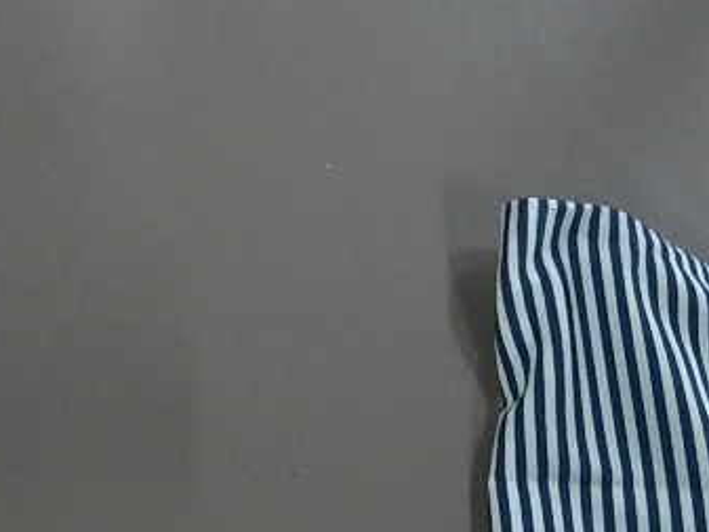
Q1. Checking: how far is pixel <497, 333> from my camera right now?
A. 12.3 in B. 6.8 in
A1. A

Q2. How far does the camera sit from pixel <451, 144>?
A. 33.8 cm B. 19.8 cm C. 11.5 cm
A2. A

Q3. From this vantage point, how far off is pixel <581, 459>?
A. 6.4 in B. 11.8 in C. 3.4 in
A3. B

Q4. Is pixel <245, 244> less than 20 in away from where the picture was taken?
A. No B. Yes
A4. B

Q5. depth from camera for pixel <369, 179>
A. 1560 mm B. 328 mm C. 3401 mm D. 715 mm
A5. B

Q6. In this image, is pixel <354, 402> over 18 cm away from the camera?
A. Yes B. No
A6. A

